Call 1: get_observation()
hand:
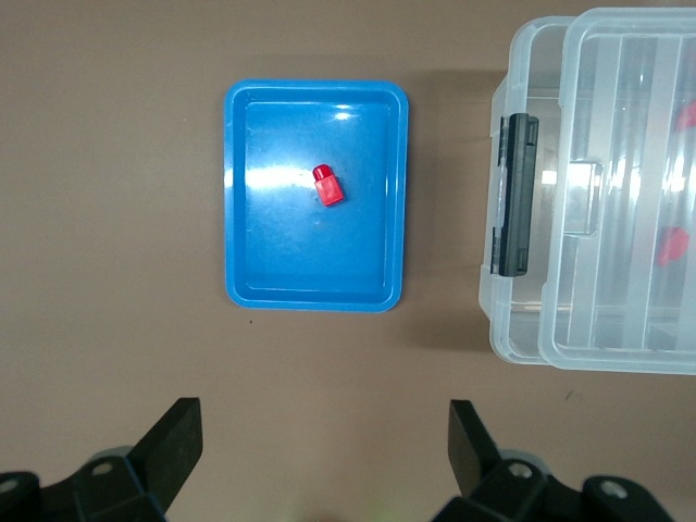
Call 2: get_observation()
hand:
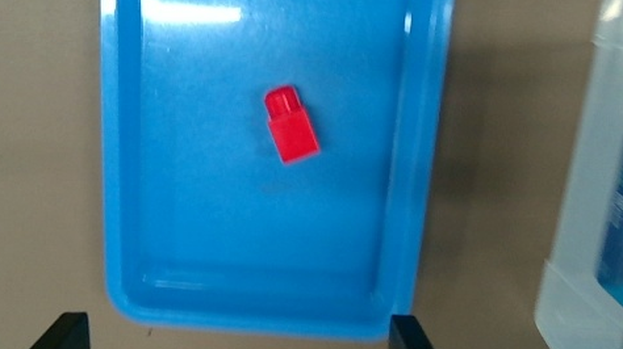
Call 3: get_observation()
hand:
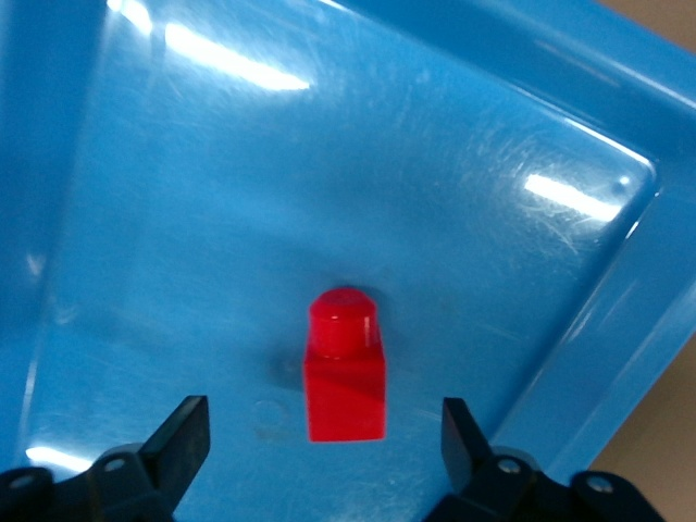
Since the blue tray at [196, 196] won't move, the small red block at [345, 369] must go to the left in the image to meet it.
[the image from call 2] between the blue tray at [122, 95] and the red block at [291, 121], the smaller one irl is the red block.
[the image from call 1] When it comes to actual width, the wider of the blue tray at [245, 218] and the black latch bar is the blue tray.
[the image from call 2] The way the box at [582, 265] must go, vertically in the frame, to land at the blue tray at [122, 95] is up.
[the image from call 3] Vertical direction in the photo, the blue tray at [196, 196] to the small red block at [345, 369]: down.
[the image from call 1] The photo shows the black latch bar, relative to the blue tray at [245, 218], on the right.
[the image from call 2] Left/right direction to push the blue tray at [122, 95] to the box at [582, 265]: right.
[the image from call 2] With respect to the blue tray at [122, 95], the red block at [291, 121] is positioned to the right in the frame.
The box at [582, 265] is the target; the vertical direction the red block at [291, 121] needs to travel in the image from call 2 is down.
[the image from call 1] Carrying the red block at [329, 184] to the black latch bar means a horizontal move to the right in the frame.
